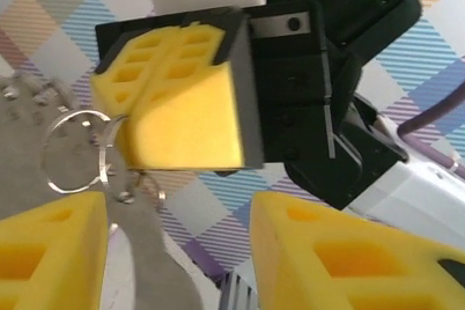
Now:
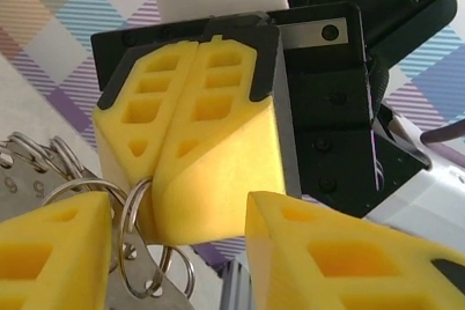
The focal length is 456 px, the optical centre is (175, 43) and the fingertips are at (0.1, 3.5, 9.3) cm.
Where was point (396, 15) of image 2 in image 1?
[366, 16]
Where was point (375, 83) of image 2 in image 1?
[347, 76]
